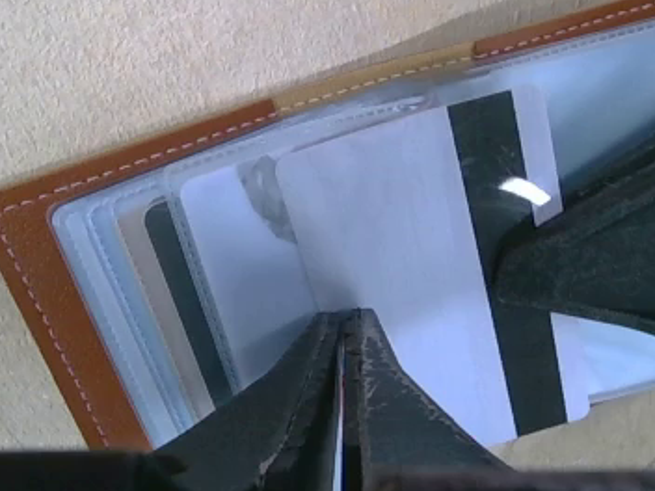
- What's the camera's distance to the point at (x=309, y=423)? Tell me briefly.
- The depth is 9.0 centimeters.
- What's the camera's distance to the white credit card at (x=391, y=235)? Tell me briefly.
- The depth is 14.7 centimeters.
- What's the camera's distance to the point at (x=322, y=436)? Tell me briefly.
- The depth is 10.2 centimeters.
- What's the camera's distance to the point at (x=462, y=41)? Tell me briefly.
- The depth is 15.3 centimeters.
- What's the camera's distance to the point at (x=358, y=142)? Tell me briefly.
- The depth is 13.9 centimeters.
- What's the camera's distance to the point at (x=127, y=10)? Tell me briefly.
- The depth is 13.1 centimeters.
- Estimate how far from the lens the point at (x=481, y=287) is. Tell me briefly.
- Roughly 15.4 centimeters.
